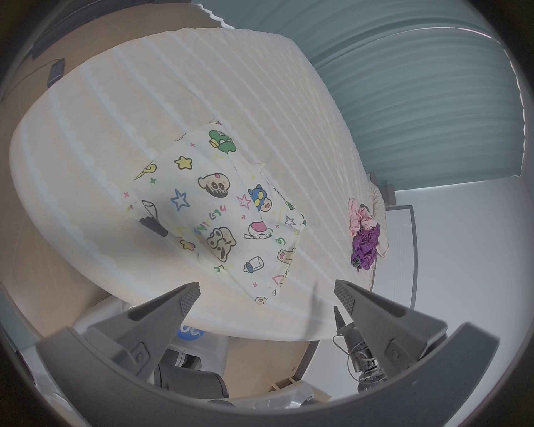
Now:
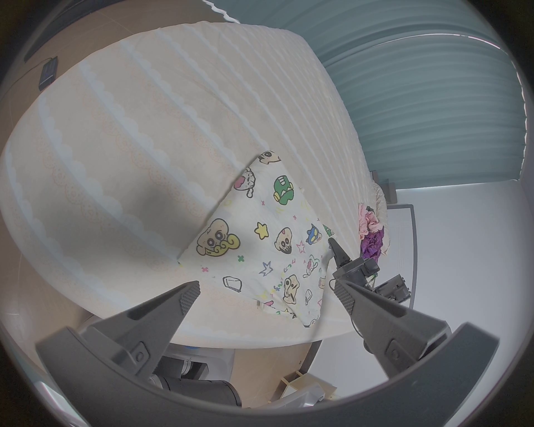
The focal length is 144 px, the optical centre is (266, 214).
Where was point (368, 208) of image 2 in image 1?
[361, 206]
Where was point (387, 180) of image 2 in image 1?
[385, 181]
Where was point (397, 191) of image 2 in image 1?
[396, 192]
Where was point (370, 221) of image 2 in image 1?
[363, 217]
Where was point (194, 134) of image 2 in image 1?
[158, 113]
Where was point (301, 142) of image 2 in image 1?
[272, 126]
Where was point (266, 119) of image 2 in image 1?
[231, 104]
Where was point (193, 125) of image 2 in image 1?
[158, 107]
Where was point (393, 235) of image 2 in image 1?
[393, 237]
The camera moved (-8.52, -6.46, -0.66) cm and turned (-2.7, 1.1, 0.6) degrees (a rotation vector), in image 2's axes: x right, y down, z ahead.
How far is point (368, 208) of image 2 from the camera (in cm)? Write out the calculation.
Same point in image 1: (361, 206)
Lens distortion: too large to triangulate
Depth by eye ~ 92.4 cm
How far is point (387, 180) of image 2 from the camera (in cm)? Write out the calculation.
Same point in image 1: (385, 181)
Lens distortion: too large to triangulate
Depth by eye ~ 160.0 cm
